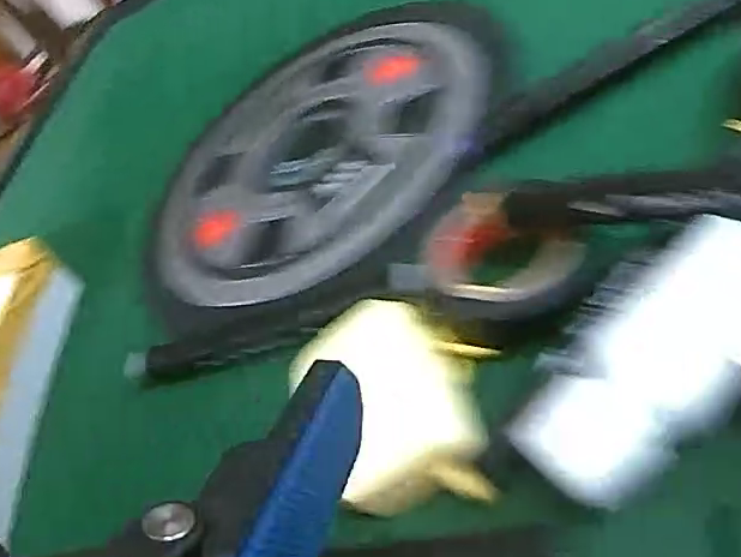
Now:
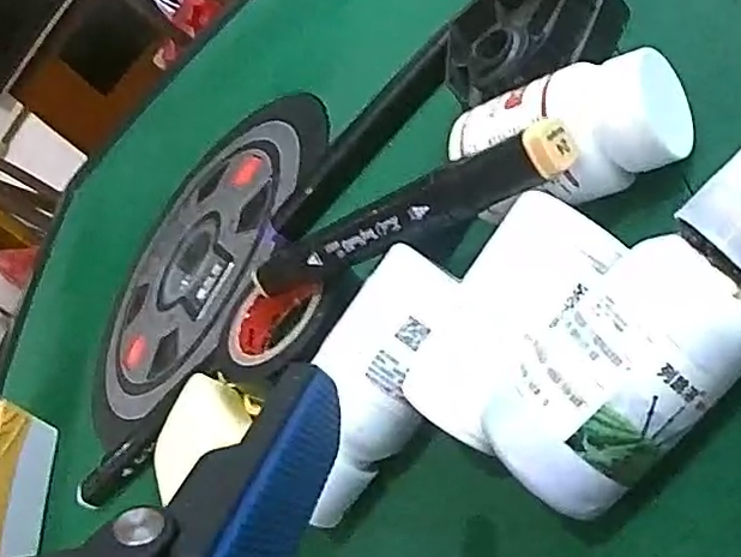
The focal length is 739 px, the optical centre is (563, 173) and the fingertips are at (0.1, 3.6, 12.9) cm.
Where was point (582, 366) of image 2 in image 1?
out of view
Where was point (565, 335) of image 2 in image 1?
out of view
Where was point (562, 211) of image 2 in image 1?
out of view
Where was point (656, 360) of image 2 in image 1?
out of view
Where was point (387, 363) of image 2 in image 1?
[723, 339]
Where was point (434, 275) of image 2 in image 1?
out of view
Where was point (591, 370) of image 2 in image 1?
out of view
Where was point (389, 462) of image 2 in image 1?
[695, 448]
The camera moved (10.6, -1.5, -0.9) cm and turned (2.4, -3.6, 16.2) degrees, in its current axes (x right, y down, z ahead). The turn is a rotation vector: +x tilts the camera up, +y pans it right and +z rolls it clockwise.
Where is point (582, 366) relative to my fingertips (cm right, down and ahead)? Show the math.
Match in image 1: out of view, so can't triangulate
Depth ≈ 13.2 cm
Right of the camera = (x − centre x) × depth ÷ focal length = (582 − 563) × 13.2 ÷ 739 = 0.3 cm
Down from the camera = (y − centre y) × depth ÷ focal length = (366 − 173) × 13.2 ÷ 739 = 3.4 cm
From the fingertips = (right, down, depth) − fingertips = (0.3, 3.4, 13.2) − (0.1, 3.6, 12.9) = (0.2, -0.2, 0.3) cm
Would the fingertips close on that exact spot? yes
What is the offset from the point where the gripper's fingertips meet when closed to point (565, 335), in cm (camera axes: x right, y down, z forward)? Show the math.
Match in image 1: out of view, so can't triangulate
Depth ≈ 13.9 cm
Right of the camera = (x − centre x) × depth ÷ focal length = (565 − 563) × 13.9 ÷ 739 = 0.0 cm
Down from the camera = (y − centre y) × depth ÷ focal length = (335 − 173) × 13.9 ÷ 739 = 3.0 cm
From the fingertips = (right, down, depth) − fingertips = (0.0, 3.0, 13.9) − (0.1, 3.6, 12.9) = (-0.1, -0.6, 1.0) cm
Would the fingertips close on that exact spot? maybe
